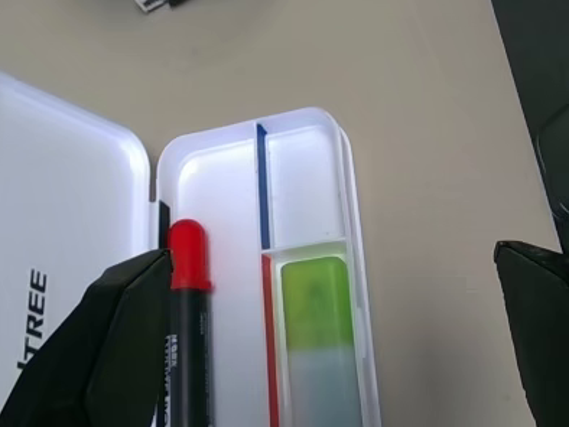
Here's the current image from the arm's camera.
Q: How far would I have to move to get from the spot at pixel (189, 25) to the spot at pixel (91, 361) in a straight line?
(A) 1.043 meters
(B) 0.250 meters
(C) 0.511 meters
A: B
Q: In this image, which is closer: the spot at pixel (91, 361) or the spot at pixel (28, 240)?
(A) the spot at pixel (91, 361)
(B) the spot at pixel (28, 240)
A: A
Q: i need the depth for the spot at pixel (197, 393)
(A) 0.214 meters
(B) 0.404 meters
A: A
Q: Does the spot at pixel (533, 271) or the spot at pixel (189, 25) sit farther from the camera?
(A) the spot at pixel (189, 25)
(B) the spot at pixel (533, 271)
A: A
